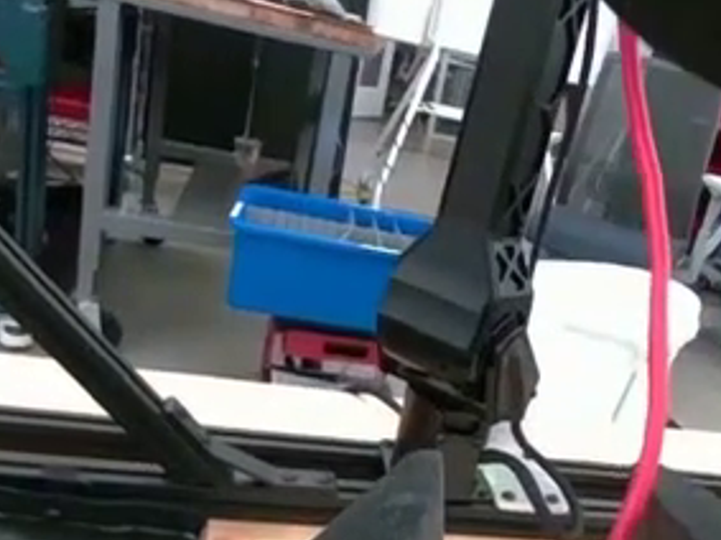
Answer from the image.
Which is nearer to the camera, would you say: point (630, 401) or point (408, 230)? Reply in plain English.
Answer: In this photo, of point (630, 401) and point (408, 230), the one closer to the camera is point (630, 401).
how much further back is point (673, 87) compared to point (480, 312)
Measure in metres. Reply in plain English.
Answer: Point (673, 87) is more remote from the camera than point (480, 312) by 2.27 m.
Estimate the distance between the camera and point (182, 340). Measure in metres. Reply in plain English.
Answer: The camera's distance to point (182, 340) comes out to 2.42 m.
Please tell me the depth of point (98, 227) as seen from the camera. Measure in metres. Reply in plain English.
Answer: Point (98, 227) has a depth from the camera of 2.32 m.
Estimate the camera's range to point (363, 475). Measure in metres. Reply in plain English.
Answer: Point (363, 475) is at a depth of 0.52 m.
